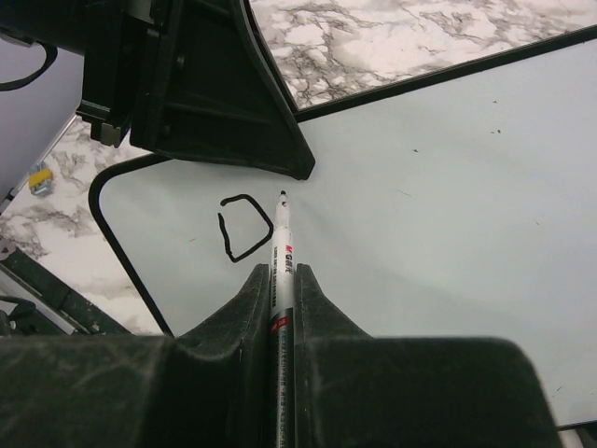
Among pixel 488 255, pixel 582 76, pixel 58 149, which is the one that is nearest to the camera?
pixel 582 76

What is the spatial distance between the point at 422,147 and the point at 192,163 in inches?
4.69

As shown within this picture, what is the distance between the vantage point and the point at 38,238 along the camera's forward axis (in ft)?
1.62

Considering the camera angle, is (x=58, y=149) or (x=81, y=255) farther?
(x=58, y=149)

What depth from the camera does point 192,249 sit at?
215 millimetres

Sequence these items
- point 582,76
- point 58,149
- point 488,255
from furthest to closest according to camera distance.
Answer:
point 58,149 → point 488,255 → point 582,76

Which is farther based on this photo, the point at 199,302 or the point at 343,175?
the point at 199,302

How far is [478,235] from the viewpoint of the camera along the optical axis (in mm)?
211

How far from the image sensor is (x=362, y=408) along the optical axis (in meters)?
0.03

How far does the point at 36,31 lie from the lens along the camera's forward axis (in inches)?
5.06

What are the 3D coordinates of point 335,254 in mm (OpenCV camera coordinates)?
(20, 17, 217)

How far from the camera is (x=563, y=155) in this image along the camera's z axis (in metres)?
0.19

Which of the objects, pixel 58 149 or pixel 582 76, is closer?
pixel 582 76

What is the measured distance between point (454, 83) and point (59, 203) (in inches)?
20.84

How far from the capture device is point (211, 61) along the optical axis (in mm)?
148

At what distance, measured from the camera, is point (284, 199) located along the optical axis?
18.9 cm

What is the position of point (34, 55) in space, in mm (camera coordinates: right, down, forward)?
(-382, -244, 517)

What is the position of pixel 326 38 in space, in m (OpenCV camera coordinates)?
(0.035, -0.262, 0.509)

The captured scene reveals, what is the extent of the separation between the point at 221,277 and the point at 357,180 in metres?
0.10

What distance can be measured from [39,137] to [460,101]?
62.7cm

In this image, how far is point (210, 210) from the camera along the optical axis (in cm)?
20.4

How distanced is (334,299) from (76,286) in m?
0.38

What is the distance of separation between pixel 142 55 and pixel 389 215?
0.462 ft
